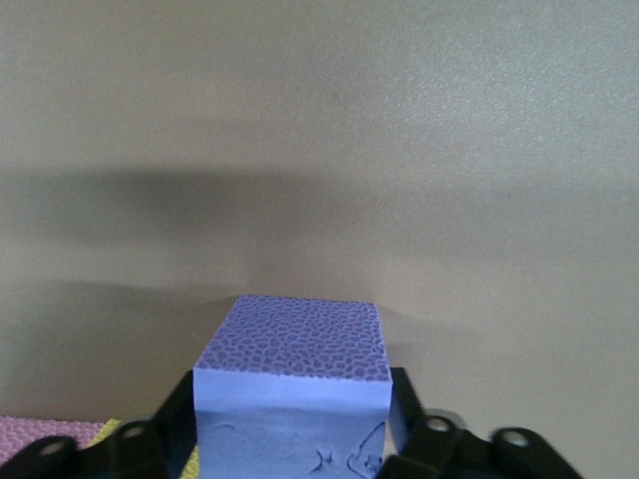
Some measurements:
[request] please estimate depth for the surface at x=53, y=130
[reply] 15.5 centimetres
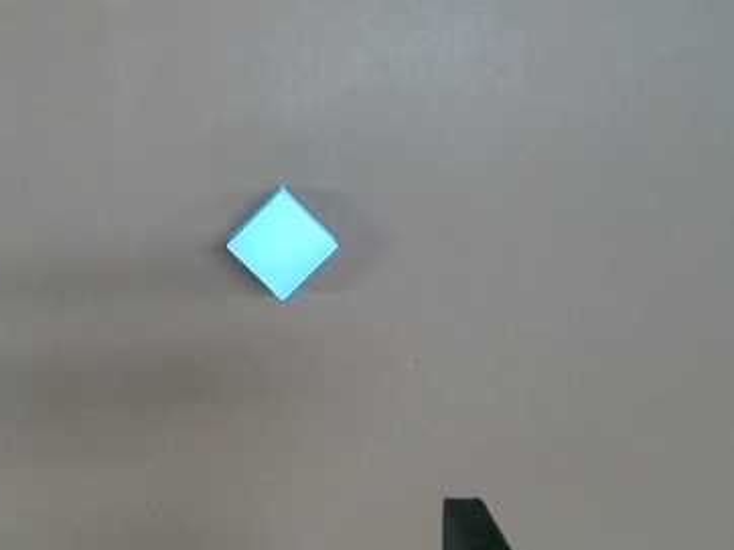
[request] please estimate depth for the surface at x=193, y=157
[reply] 62.5 centimetres
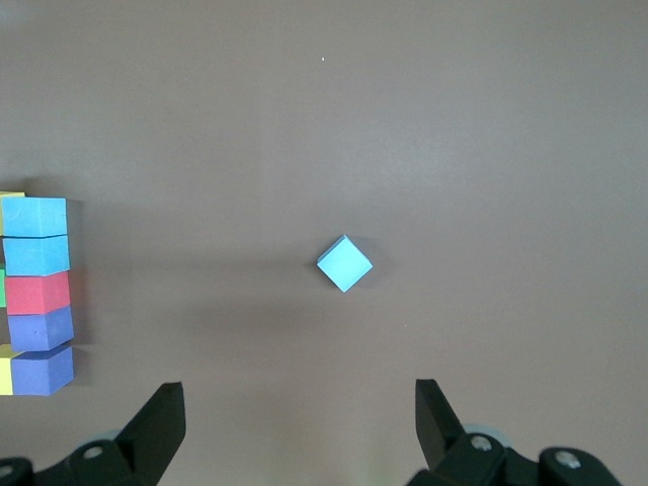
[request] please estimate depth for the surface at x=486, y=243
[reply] 63.8 centimetres
